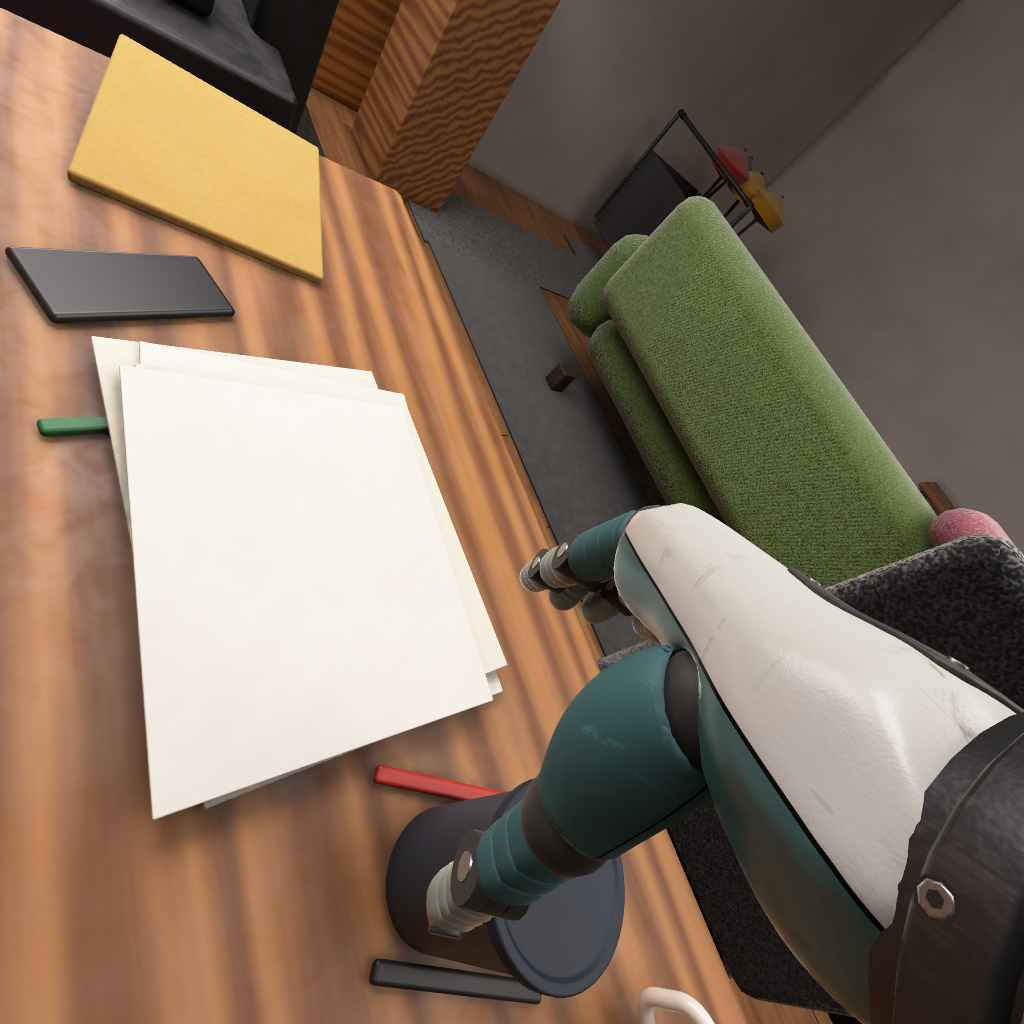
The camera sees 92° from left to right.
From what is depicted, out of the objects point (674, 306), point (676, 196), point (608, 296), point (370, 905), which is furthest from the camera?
point (676, 196)

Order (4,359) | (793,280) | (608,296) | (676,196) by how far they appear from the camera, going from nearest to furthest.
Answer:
(4,359), (608,296), (676,196), (793,280)

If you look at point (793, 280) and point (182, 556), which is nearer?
point (182, 556)

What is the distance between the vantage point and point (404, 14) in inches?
79.21

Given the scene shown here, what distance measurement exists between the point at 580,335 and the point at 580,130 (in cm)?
144.8

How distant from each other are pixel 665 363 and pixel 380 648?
5.450 ft

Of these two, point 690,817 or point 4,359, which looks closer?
point 4,359

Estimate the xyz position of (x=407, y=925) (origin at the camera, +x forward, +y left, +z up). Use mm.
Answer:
(302, 64, -252)

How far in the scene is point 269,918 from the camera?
11.14 inches

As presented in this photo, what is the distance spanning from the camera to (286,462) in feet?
1.312

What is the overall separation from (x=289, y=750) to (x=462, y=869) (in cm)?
22.2

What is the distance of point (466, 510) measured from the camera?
536 millimetres

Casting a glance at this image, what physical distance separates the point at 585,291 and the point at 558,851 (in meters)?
2.286

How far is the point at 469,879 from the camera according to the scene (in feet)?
0.409

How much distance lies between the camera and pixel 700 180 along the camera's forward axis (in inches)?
152.66

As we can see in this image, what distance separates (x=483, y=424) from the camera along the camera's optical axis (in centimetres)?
62.9

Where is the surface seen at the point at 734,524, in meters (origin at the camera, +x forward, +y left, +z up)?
(1.623, -0.729, -0.041)

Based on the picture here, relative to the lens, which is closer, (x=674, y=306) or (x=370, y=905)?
(x=370, y=905)

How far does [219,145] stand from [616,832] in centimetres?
75.5

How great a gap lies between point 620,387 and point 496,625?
174.7 cm

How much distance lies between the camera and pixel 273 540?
36.2cm

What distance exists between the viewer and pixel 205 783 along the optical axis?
27.3cm

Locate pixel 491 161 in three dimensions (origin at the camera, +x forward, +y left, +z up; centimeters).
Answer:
(313.4, 13.0, 221.8)
